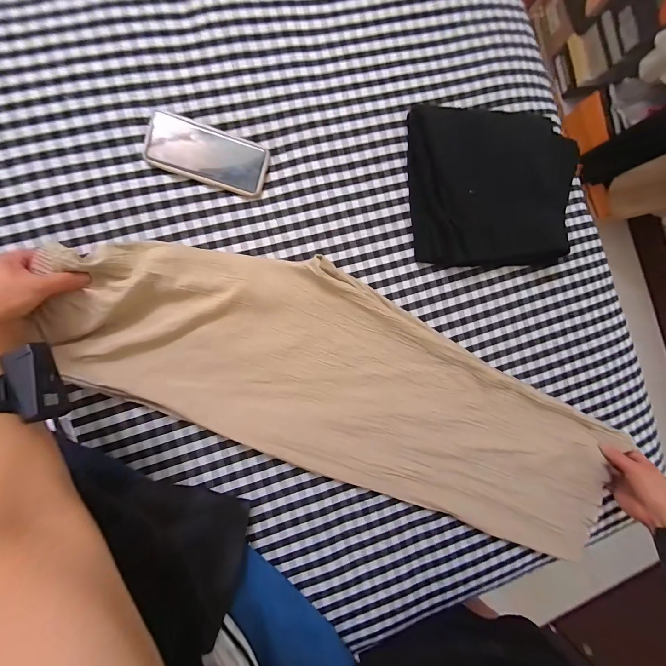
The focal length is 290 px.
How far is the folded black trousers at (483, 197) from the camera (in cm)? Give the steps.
Opposite edges: (407, 173), (576, 173)
True size parallel to the image plane ~ 27.6 cm
Apparent size = 576 - 407 = 169 px
Depth = focal length * true size / apparent size = 290 * 27.6 / 169 = 47.4 cm
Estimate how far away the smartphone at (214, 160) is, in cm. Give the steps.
Opposite edges: (146, 134), (266, 174)
True size parallel to the image plane ~ 19.1 cm
Apparent size = sqrt((266 - 146)**2 + (174 - 134)**2) = 126 px
Depth = focal length * true size / apparent size = 290 * 19.1 / 126 = 44.0 cm
